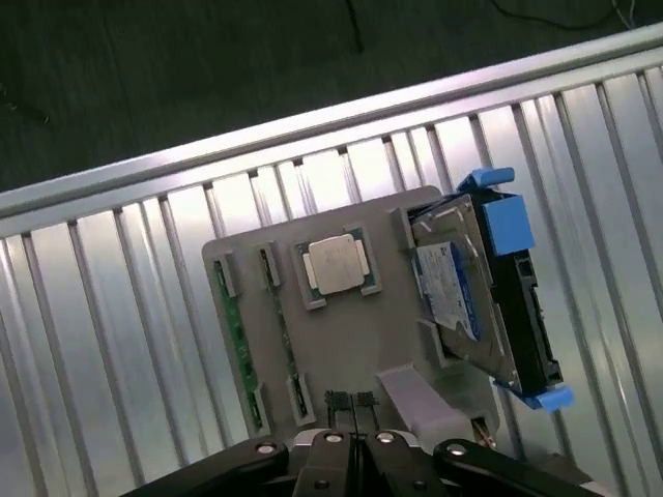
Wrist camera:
Operator: Determine whether the surface at (326,236) is positioned farther from the camera than the surface at (334,59).
Robot: Nope
Operator: Where along the depth axis is the gray holder at (352,331), counting from the camera? Round it. Tell me briefly.
Robot: 0.34 m or so.
Operator: Quick sanity check: the surface at (658,169) more than 0.2 m out from the camera?
Robot: Yep
